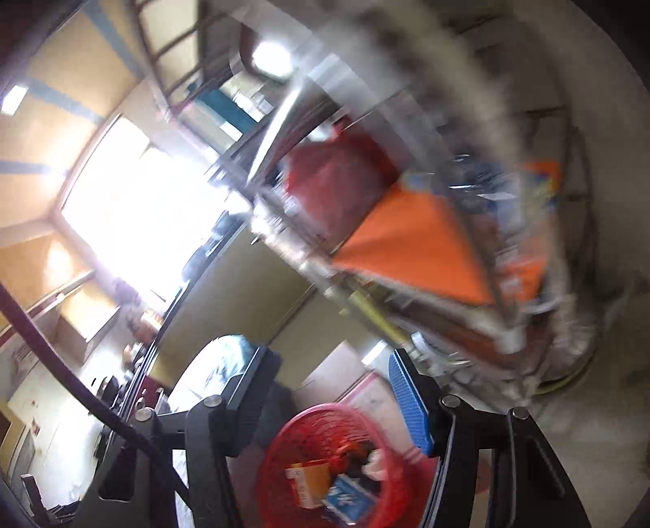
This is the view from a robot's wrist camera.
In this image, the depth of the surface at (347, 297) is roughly 19.7 in.
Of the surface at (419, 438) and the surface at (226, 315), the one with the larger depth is the surface at (226, 315).
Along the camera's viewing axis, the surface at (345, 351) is 22.6 in out.
